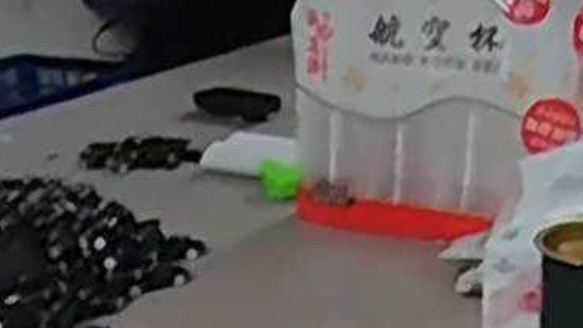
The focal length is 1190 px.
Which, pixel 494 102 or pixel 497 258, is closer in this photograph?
pixel 497 258

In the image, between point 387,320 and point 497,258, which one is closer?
point 497,258

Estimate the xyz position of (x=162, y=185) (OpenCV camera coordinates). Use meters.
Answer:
(-0.133, 0.023, 1.245)

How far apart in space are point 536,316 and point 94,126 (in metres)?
0.802

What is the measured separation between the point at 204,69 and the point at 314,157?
48.5 centimetres

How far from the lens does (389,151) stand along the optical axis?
1.037 metres

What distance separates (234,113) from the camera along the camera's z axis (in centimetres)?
148.1

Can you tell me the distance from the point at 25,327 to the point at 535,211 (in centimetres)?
35.3

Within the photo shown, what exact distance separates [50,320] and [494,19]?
0.416m

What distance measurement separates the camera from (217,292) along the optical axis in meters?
0.952

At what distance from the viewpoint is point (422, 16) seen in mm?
986

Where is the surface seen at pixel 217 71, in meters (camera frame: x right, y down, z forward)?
(-0.093, -0.116, 1.519)

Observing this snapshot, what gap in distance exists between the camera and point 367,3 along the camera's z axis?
1010mm

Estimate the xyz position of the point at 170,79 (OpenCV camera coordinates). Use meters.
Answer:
(-0.150, -0.105, 1.509)

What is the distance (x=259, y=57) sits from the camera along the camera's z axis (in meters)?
1.553

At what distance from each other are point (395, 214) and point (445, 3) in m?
0.186

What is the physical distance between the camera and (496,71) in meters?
0.963

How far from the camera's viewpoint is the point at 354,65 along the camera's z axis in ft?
3.394

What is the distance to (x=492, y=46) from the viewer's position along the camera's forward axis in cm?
96.0

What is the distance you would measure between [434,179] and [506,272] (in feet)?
0.808

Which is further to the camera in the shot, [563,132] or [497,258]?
[563,132]
